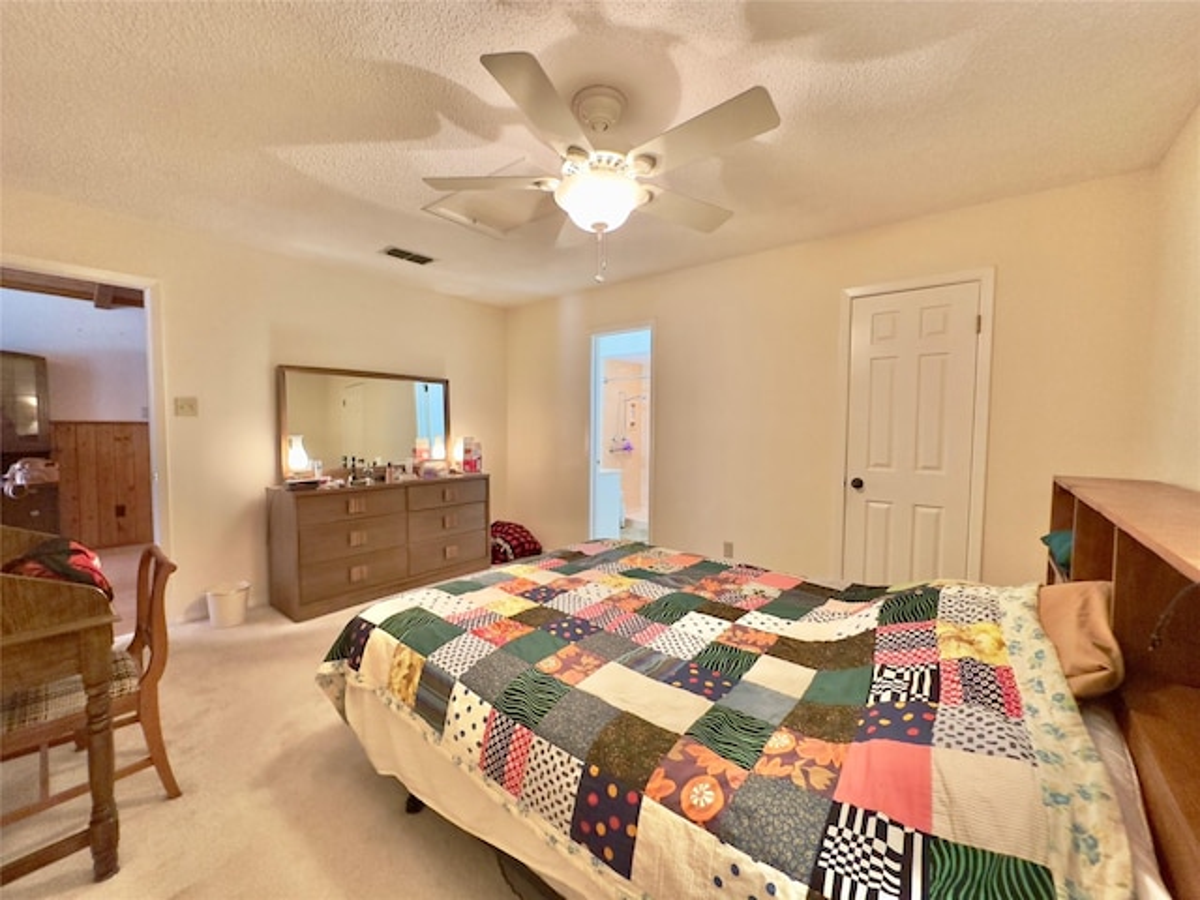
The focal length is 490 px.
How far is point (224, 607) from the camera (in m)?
2.96
